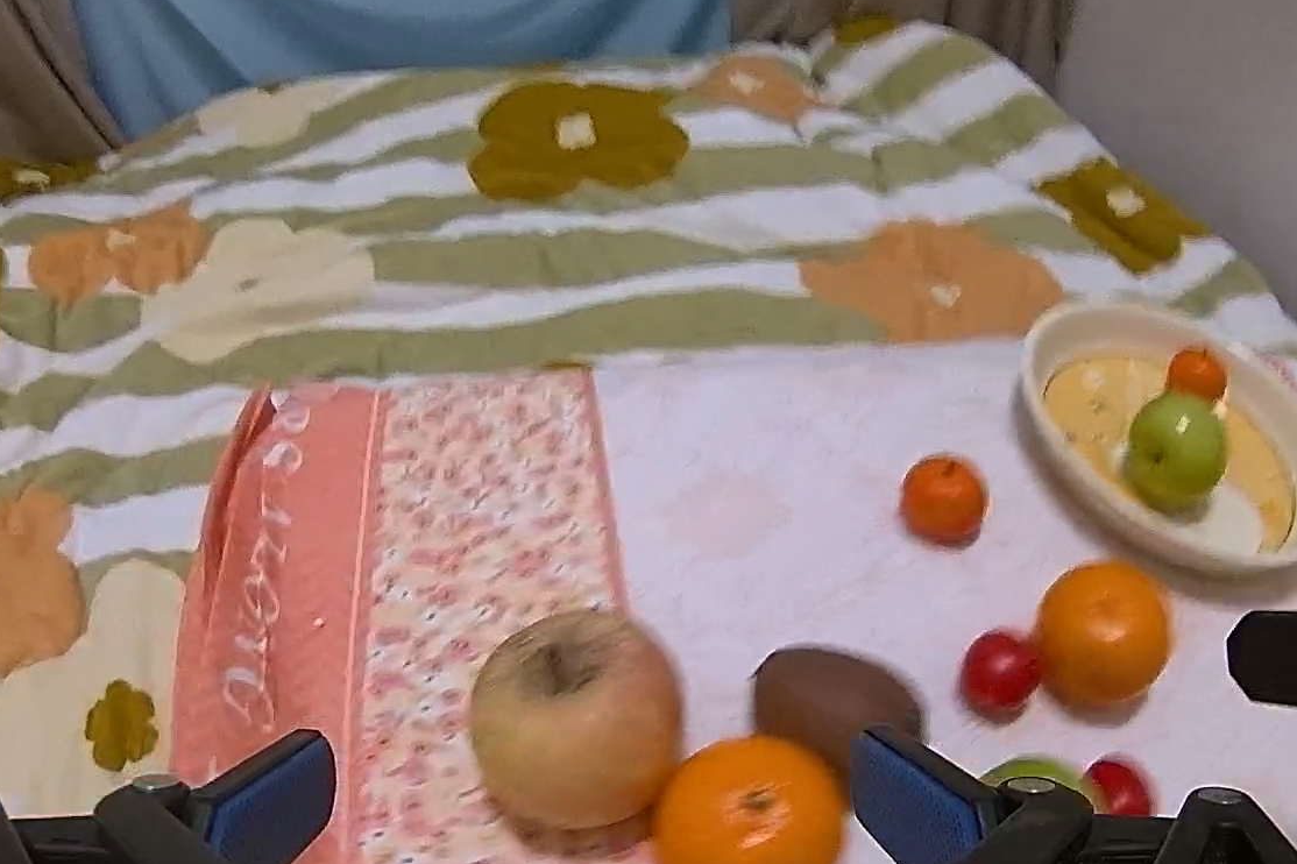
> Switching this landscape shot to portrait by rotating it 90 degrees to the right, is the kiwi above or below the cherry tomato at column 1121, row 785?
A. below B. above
B
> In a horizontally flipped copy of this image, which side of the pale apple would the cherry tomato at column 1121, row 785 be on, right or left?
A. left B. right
A
